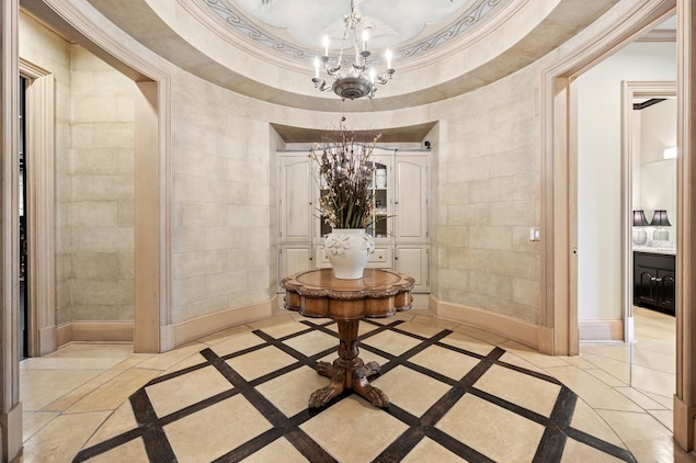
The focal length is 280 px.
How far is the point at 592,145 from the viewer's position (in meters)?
2.99

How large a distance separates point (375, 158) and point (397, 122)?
0.60m

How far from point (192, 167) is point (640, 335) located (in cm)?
529

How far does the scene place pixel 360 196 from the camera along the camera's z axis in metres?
1.95

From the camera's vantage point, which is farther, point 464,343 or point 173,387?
point 464,343

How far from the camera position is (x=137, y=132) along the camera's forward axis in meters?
2.77

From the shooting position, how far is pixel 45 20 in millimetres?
1933

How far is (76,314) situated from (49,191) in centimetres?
129

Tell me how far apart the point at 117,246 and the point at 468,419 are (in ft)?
11.7

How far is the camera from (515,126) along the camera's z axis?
10.0 ft

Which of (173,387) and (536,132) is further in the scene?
(536,132)

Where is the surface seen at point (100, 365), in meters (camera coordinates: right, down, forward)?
(-2.20, 1.19, 2.53)

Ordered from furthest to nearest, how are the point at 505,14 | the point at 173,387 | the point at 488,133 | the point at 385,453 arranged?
the point at 488,133
the point at 505,14
the point at 173,387
the point at 385,453

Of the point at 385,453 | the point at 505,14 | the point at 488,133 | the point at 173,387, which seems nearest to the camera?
the point at 385,453

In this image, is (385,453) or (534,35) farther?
(534,35)

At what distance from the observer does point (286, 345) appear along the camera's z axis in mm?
2935

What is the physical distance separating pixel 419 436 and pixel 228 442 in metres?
1.09

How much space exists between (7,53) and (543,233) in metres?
4.06

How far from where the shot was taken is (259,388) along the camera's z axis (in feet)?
7.01

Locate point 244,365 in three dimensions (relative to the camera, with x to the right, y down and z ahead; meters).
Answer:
(-0.90, 1.18, 2.50)

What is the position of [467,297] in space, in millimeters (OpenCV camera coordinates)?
(1485, 823, 3534)

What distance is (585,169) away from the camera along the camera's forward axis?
2.99m

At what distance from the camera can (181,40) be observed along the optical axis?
8.38 feet
